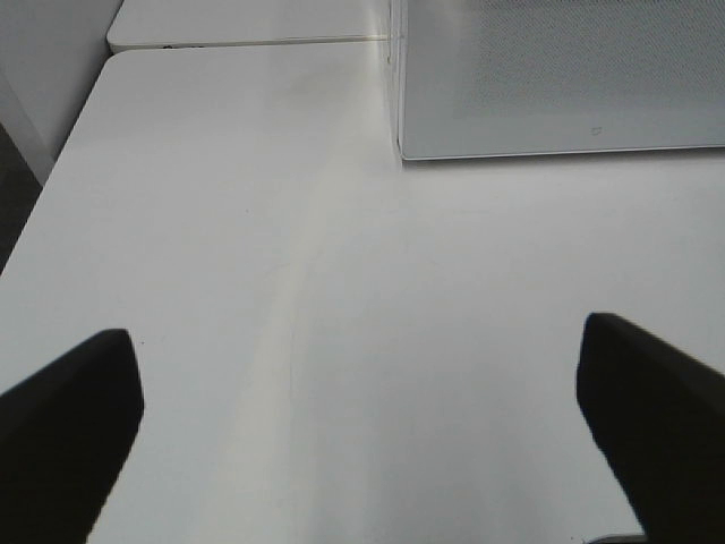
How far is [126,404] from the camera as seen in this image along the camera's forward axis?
0.377ft

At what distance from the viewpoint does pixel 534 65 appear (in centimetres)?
45.7

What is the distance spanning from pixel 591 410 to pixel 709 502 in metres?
0.036

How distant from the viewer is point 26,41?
21.81 inches

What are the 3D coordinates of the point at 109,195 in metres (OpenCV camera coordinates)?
(-0.238, -0.049, 0.534)

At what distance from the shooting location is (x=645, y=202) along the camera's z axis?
49.7cm

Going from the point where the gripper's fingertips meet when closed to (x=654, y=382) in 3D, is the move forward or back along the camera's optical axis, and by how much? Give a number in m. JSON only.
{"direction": "back", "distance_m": 0.025}

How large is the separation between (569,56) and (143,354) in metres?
0.404

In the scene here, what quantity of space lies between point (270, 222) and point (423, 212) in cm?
13.8

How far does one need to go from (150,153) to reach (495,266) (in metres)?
0.363

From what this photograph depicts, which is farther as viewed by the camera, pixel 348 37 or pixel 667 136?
pixel 348 37

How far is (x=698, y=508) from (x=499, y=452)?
0.292m

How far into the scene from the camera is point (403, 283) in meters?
0.451

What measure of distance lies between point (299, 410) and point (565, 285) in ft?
0.746

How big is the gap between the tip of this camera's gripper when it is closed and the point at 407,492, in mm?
256

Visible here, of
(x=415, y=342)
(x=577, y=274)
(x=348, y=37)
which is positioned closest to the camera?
(x=415, y=342)

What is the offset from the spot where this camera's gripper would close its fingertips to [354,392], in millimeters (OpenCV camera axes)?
(-4, 70, 270)

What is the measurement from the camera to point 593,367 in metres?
0.116

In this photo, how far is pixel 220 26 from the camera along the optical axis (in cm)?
73.6

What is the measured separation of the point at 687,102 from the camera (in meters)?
0.489

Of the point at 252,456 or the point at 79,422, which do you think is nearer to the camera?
the point at 79,422

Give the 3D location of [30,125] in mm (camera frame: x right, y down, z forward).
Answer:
(-329, -121, 562)

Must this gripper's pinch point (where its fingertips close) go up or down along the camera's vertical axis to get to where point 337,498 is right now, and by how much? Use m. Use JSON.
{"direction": "down", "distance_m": 0.122}

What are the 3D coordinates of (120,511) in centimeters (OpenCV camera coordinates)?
(-14.7, 16.2, 34.6)

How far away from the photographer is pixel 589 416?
0.391 feet

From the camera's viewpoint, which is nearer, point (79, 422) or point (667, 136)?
point (79, 422)

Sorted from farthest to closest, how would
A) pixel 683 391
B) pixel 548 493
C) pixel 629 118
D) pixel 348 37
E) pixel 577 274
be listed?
pixel 348 37 → pixel 629 118 → pixel 577 274 → pixel 548 493 → pixel 683 391
